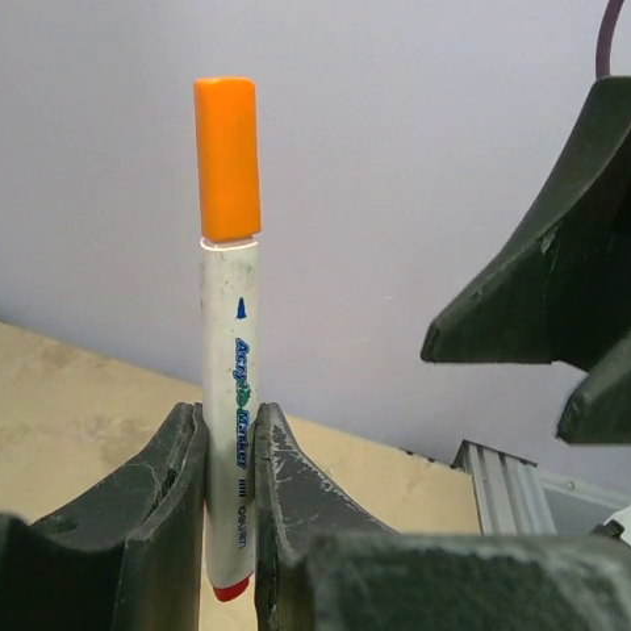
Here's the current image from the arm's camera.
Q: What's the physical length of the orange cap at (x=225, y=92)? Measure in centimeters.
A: Best guess, 3.0 centimeters.
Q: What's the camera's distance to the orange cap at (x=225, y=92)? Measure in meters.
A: I'd estimate 0.106 meters.
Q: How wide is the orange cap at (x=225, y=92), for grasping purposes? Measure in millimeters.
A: Just about 11 millimeters.
